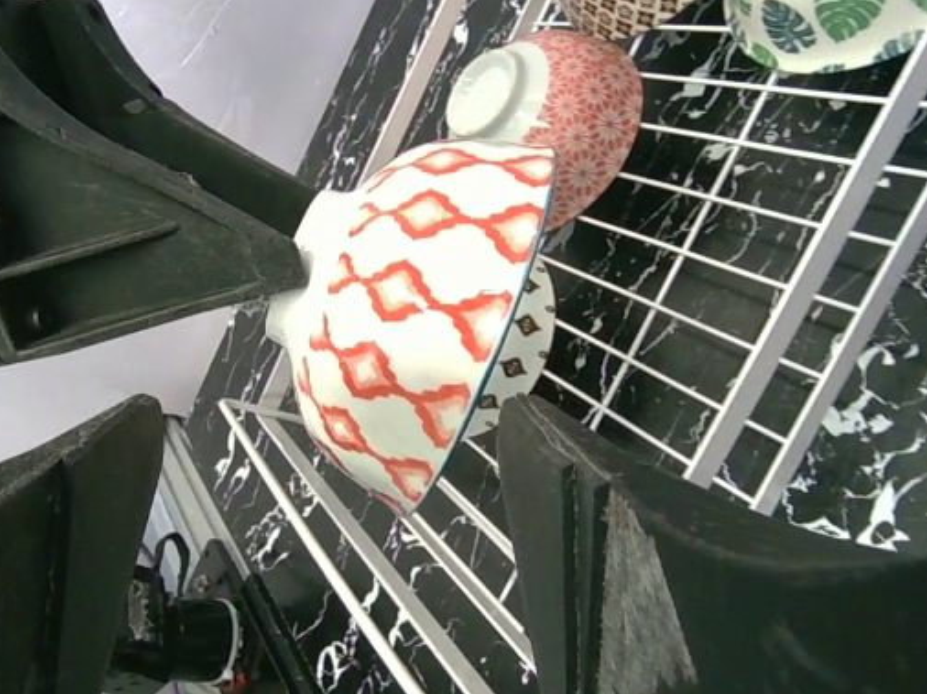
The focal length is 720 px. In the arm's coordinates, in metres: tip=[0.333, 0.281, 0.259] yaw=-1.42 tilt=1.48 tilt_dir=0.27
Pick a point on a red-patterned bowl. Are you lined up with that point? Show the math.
Red-patterned bowl: at (561, 90)
Spot straight below the gripper: (438, 440)
Gap right in the picture ≈ -0.014 m (measured parallel to the ground, though from here the point appears right of the landing spot)
Gap up in the picture ≈ 0.213 m
Picture right, in the arm's axes = (cos(yaw), sin(yaw)) = (cos(-1.42), sin(-1.42)) = (0.150, -0.989)
Picture up, in the arm's axes = (-sin(yaw), cos(yaw)) = (0.989, 0.150)
Move = gap right × picture right + gap up × picture up = -0.014 × (0.150, -0.989) + 0.213 × (0.989, 0.150) = (0.209, 0.046) m
Goal = tip + move = (0.333, 0.281) + (0.209, 0.046) = (0.542, 0.327) m
Length of the move = √(0.209² + 0.046²) = 0.214 m
Lined up (within 0.02 m)? 0.214 ≥ 0.02, so no
